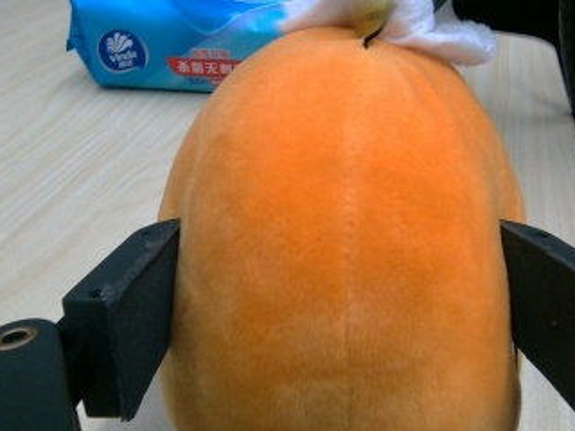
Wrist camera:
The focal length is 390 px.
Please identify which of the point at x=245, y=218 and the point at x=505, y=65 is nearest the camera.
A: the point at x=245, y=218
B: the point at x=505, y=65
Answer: A
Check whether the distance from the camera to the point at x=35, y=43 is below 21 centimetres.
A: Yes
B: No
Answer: B
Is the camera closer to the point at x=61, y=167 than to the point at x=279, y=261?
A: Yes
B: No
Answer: B
